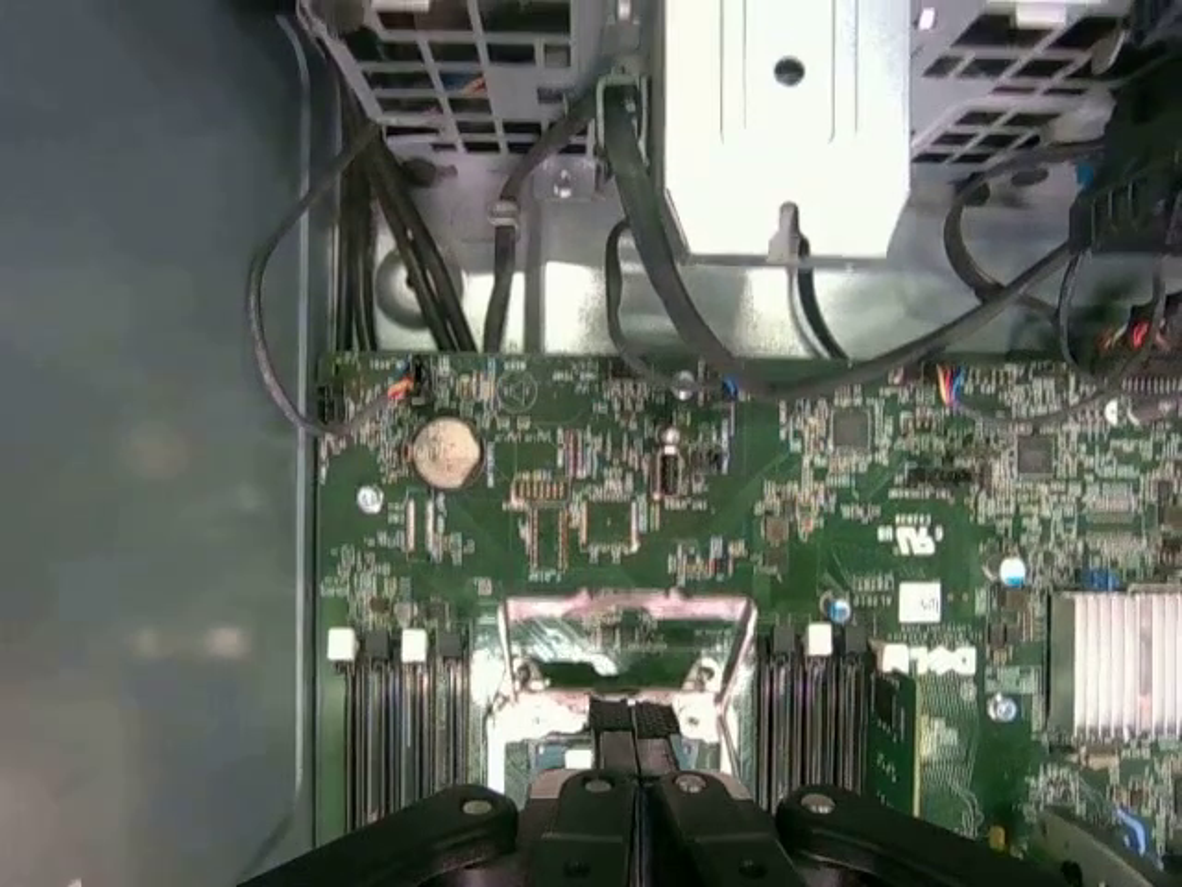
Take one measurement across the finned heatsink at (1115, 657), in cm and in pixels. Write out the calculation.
Physical span ≈ 4.4 cm
Edges: (1115, 594), (1115, 738)
Span in the image = 738 - 594 = 144 px
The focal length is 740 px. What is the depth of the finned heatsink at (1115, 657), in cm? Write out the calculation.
Distance from the camera = focal length × physical span / span in the image = 740 × 4.4 / 144 = 22.6 cm
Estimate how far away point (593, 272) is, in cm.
23.9
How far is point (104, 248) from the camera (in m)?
0.124
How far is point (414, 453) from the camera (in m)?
0.218
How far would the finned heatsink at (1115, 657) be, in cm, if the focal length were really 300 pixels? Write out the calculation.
Distance from the camera = focal length × physical span / span in the image = 300 × 4.4 / 144 = 9.2 cm
